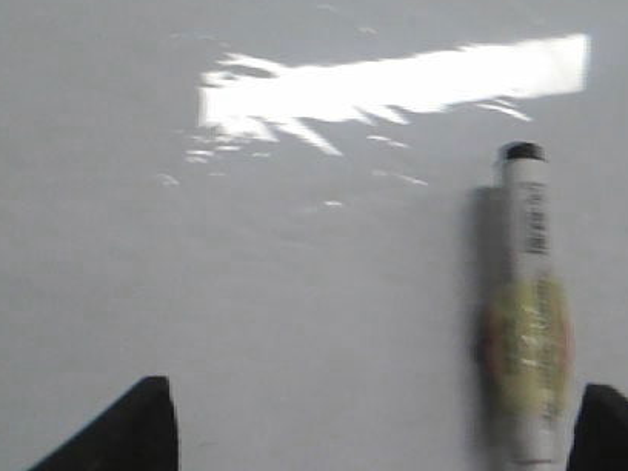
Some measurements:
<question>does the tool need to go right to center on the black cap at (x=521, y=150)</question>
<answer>Yes.</answer>
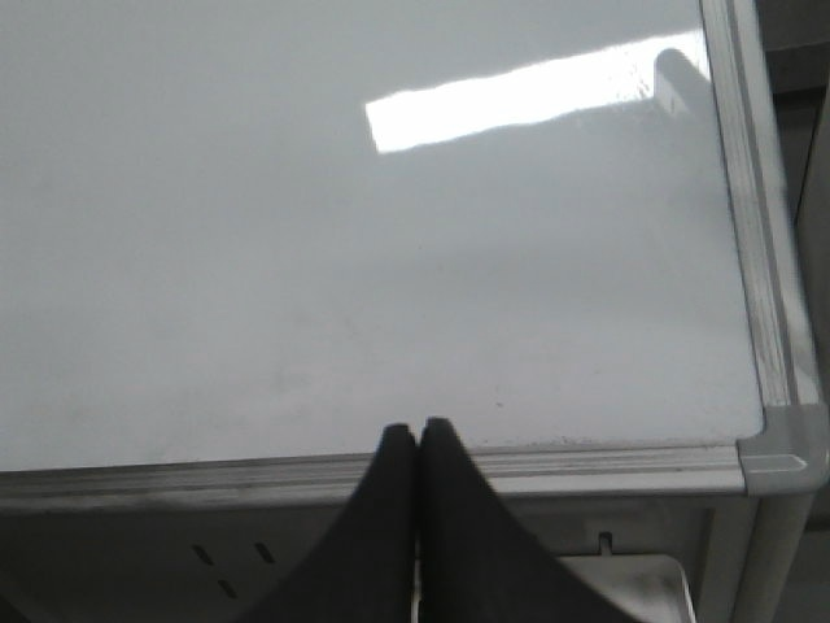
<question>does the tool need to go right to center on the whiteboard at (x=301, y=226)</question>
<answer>No.</answer>
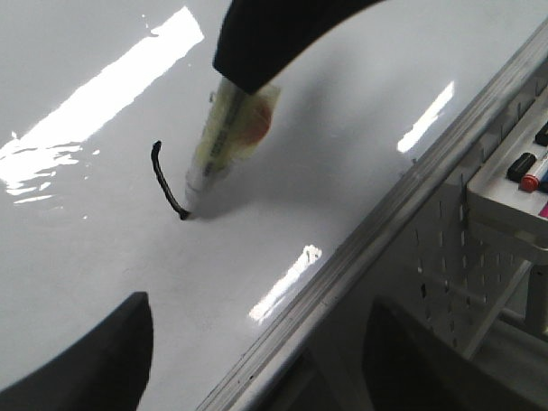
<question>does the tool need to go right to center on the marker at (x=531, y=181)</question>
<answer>Yes.</answer>
